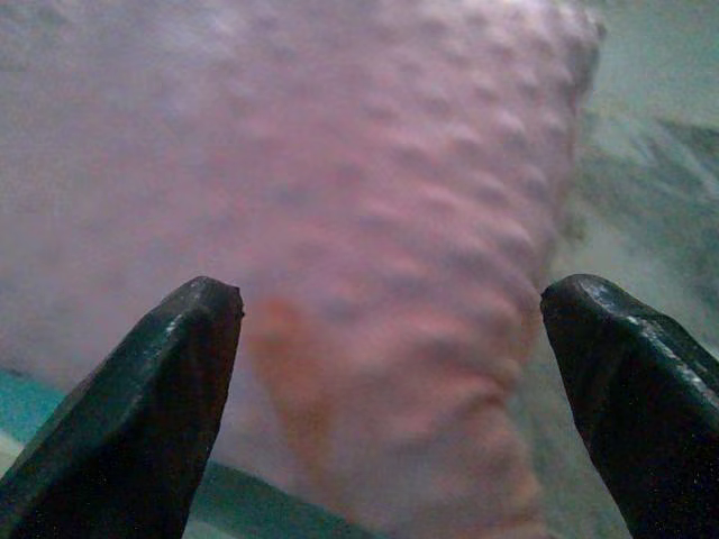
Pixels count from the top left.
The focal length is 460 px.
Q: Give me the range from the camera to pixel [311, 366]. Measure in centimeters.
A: 11.8 cm
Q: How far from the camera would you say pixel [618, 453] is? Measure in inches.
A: 3.0 in
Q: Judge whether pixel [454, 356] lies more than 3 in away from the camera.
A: yep
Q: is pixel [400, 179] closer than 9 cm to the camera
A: nope
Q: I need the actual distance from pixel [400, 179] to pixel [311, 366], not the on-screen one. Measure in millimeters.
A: 64 mm
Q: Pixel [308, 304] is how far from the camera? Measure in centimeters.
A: 12.4 cm
